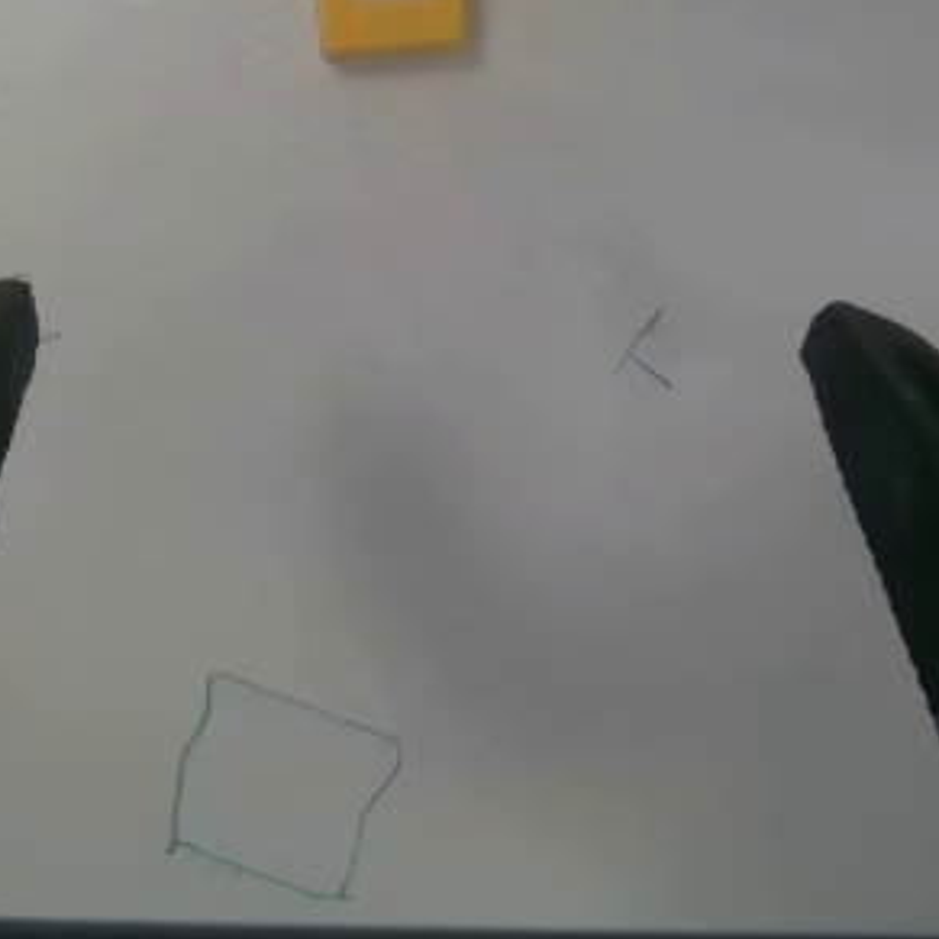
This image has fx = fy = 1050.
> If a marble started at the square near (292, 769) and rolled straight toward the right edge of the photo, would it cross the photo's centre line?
yes
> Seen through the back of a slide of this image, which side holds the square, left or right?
right
